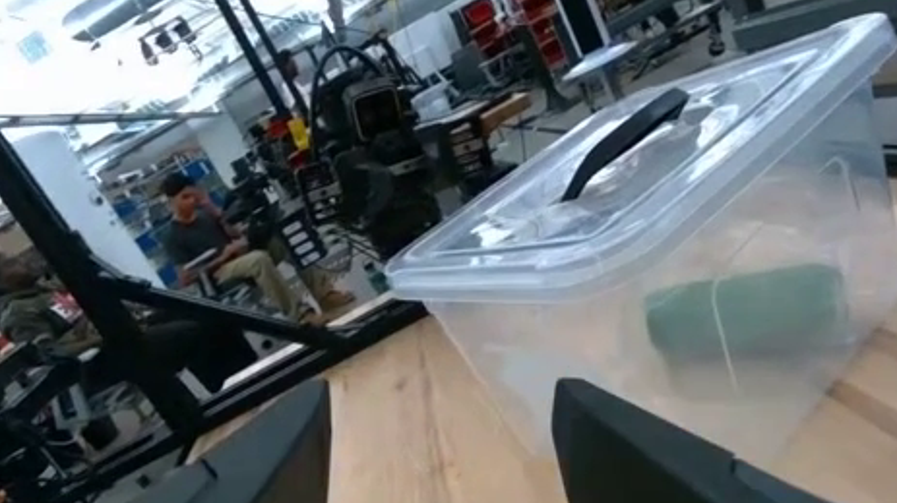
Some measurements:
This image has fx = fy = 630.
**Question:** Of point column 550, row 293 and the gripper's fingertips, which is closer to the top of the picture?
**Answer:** point column 550, row 293

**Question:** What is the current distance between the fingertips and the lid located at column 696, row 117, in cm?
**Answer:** 31.6

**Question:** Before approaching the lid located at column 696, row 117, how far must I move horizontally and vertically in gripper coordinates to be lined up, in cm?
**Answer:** 16.5 to the right, 3.4 up

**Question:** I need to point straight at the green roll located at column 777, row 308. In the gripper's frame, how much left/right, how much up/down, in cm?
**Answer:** 17.9 to the right, 4.9 down

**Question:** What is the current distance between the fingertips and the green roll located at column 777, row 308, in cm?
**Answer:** 26.1

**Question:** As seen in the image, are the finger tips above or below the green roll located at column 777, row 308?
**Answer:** below

